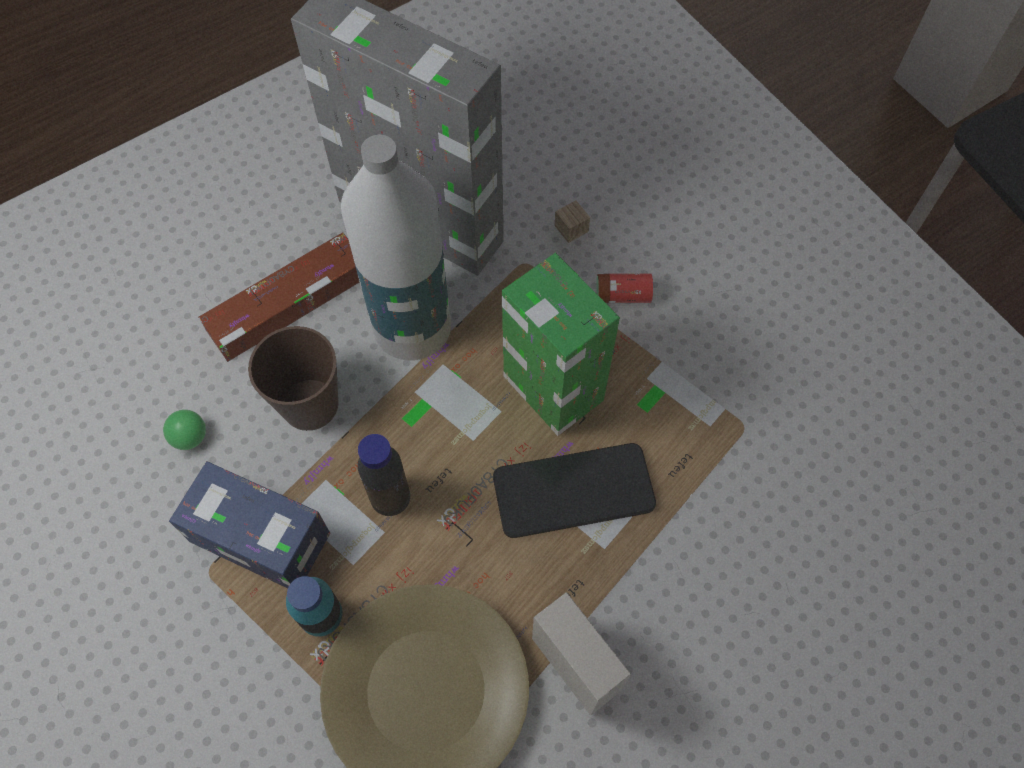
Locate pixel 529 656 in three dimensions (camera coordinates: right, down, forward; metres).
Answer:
(0.017, 0.265, 0.974)

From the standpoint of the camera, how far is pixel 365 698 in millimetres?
953

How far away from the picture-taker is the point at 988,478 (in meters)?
1.05

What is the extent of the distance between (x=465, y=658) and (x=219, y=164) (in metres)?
0.67

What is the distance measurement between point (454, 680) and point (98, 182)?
29.11 inches

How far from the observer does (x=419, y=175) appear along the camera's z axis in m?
0.91

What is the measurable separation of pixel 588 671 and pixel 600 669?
11mm

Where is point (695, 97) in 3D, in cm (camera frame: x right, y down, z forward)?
(23.3, -36.4, 127.5)

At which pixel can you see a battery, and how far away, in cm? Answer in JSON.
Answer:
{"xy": [625, 288], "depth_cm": 111.8}

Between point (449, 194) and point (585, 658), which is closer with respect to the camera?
point (585, 658)

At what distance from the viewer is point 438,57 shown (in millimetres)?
923

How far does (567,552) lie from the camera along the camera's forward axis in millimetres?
1019

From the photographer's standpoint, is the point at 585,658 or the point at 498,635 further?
the point at 498,635

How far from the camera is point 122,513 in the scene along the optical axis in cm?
103.8

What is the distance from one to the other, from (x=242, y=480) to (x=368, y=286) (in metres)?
0.23

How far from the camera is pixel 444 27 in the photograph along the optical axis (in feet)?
4.35

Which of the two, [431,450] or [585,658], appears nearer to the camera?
[585,658]

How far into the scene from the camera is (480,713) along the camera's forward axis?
947mm
